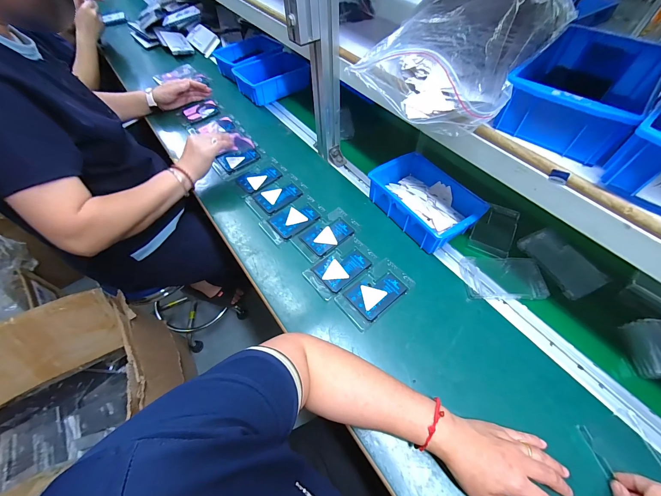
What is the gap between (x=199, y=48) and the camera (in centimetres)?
98.1

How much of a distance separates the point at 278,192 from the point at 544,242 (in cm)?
53.4

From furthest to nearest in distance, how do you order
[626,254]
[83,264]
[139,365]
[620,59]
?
[83,264] → [139,365] → [620,59] → [626,254]

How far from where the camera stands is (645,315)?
1.503ft

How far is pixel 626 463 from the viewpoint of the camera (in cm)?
34.4

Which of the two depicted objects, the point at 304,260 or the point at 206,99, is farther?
the point at 206,99

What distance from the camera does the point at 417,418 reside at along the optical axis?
0.34 m

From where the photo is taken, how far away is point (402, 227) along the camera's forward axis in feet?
1.80

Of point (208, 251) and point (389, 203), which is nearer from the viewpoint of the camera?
point (389, 203)

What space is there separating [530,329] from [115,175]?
0.85 m

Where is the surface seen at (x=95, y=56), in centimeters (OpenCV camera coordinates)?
(-73.7, -60.0, 88.2)

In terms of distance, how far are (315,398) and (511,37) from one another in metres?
0.51

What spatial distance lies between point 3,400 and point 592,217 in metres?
1.32

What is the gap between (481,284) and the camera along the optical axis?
0.49 m

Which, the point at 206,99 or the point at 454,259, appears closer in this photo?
the point at 454,259

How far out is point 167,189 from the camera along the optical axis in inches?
21.63

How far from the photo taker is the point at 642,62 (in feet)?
1.18

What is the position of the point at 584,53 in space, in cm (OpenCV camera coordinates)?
(35.1, -26.8, 38.9)

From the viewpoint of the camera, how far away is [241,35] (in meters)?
0.98

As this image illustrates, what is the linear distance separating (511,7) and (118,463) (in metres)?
0.56

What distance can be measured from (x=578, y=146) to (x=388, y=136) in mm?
593

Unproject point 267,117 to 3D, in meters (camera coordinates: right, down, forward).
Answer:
(-0.174, -0.358, 0.773)

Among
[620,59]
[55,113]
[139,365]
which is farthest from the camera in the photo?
[139,365]
